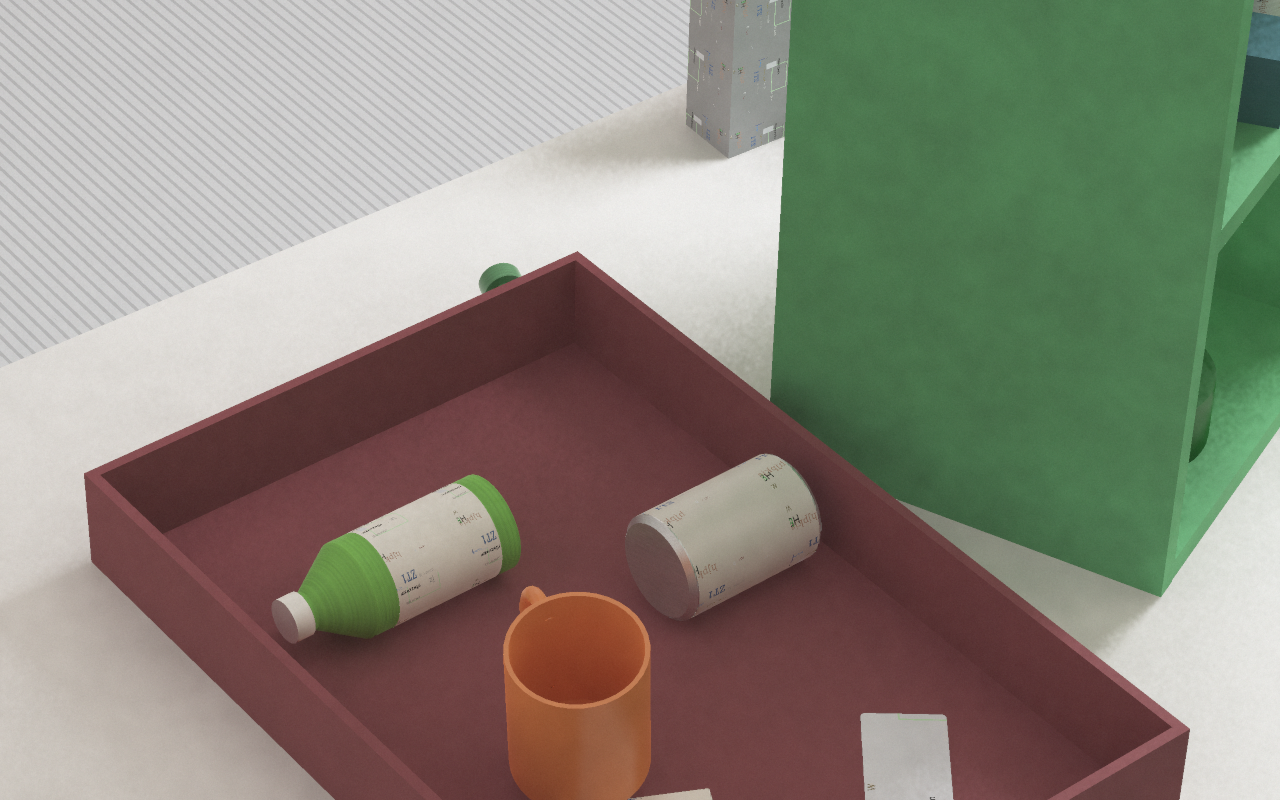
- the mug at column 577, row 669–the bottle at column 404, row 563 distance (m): 0.16
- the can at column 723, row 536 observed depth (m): 2.49
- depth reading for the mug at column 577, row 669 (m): 2.39
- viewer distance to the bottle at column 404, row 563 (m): 2.48
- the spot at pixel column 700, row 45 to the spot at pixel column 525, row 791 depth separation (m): 0.55
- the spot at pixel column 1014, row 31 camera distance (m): 2.37
